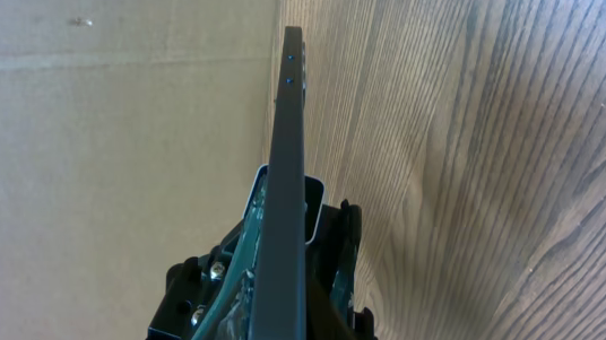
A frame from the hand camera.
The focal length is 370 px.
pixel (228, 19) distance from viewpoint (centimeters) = 43.8
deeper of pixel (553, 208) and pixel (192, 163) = pixel (192, 163)
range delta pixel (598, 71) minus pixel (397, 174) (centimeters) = -14.8
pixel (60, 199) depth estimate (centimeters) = 42.6
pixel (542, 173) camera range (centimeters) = 27.4
